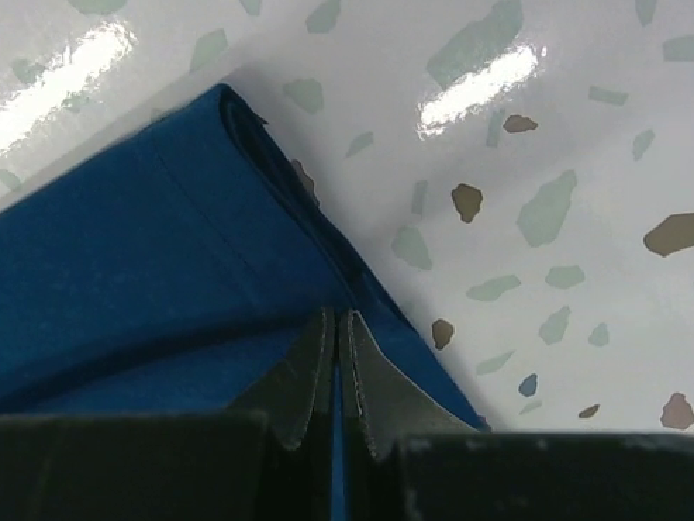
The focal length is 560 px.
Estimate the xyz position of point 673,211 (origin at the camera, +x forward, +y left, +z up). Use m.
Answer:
(0.161, -0.095, 0.014)

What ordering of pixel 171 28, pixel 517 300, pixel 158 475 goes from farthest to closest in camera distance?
pixel 517 300 → pixel 171 28 → pixel 158 475

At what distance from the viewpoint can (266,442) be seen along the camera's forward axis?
0.038 m

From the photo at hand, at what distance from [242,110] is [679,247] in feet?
0.442

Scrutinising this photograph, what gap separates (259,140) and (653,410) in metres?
0.173

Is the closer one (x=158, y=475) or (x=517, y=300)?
(x=158, y=475)

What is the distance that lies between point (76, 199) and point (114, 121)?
0.026m

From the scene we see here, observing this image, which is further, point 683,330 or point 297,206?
point 683,330

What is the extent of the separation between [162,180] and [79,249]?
3.7cm

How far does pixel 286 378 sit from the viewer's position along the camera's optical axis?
0.318 feet

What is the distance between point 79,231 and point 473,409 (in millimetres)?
146

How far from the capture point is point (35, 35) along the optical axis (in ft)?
0.444

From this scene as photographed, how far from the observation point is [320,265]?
0.547ft

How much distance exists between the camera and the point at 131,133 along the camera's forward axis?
14.9 centimetres

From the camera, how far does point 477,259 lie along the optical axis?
0.170 metres

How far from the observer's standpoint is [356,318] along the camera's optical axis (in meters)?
0.137

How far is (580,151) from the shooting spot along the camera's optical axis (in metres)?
0.151

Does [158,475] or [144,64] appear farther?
[144,64]

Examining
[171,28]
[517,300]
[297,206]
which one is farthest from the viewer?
[517,300]

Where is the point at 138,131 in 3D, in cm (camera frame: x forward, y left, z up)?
(14.9, 5.6, 3.5)

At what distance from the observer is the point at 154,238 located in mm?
164

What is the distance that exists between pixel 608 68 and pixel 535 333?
0.282ft

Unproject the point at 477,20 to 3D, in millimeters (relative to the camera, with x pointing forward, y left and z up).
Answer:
(134, -32, 58)
